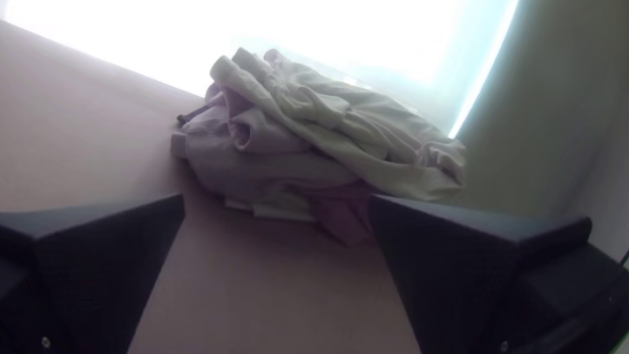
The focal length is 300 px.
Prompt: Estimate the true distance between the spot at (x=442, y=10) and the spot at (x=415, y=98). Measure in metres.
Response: 0.235

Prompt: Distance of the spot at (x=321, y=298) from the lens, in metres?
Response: 0.264

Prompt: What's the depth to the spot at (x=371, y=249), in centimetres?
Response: 36.4

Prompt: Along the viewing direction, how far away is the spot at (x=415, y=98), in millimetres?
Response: 712

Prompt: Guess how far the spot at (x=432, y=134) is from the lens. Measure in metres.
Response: 0.387

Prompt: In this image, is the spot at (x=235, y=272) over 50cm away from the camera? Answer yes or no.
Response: No

